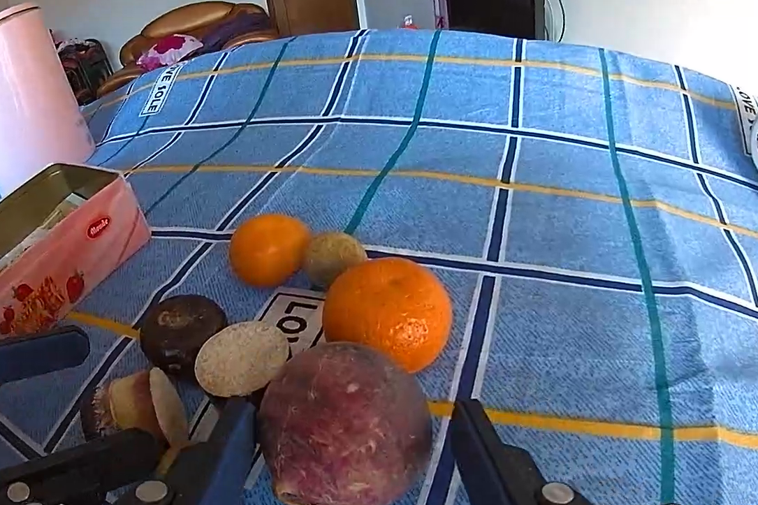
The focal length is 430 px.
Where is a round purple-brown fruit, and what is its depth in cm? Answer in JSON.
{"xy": [344, 419], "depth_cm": 10.0}
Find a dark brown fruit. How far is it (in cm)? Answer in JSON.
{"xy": [177, 327], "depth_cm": 16.3}
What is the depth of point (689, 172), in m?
0.241
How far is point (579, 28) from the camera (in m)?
1.146
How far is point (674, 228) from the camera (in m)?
0.194
